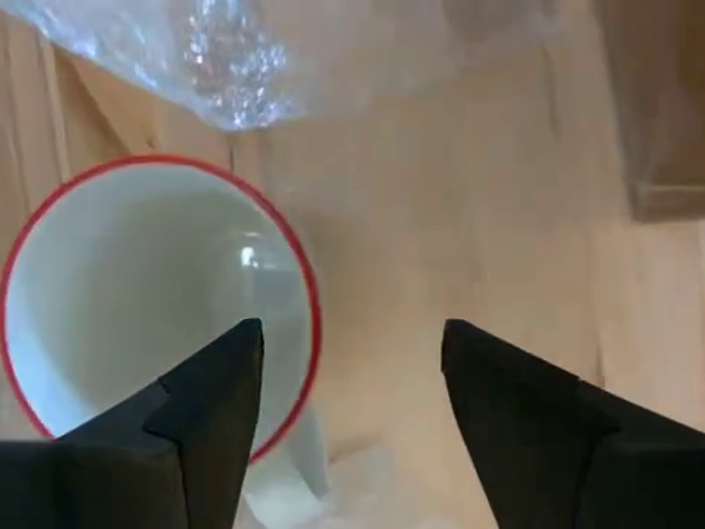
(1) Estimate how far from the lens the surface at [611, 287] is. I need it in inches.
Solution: Maybe 7.9 inches.
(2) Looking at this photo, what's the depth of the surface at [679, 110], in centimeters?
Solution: It's roughly 19.3 centimeters from the lens.
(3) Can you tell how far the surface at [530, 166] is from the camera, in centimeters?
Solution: Approximately 19.8 centimeters.
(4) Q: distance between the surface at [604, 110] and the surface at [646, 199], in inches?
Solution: Looks like 1.5 inches.
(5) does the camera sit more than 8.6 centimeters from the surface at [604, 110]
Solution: yes
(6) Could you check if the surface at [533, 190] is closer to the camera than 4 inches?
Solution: no
